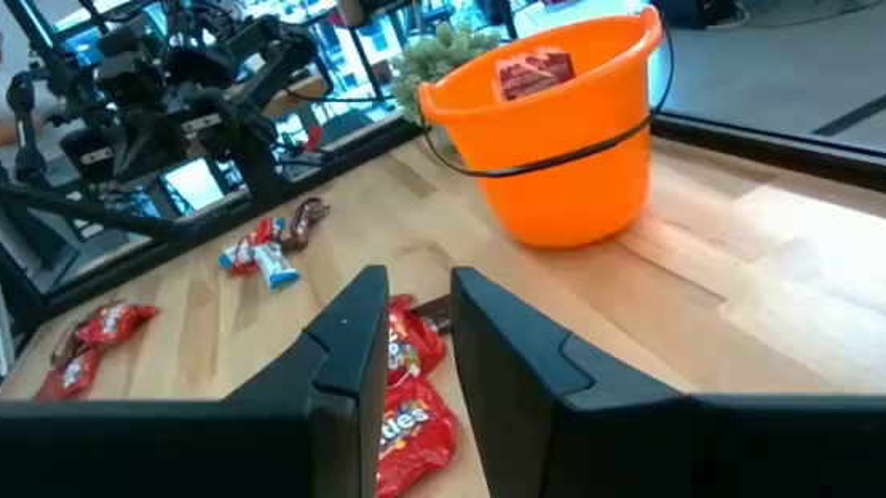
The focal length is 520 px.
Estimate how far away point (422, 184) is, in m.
0.61
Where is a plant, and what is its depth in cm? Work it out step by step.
Position in the image: (428, 59)
Edge pixels: (398, 100), (469, 29)
Apparent size = √((469 − 398)² + (100 − 29)²) = 100 px
Real size ≈ 11.6 cm
Depth = focal length × real size ÷ apparent size = 520 × 11.6 ÷ 100 = 60.3 cm
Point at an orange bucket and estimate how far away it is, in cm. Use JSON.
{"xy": [570, 203], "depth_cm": 35.2}
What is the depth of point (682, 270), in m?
0.33
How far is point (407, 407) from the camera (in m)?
0.31
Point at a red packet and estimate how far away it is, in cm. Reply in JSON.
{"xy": [419, 420], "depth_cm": 29.6}
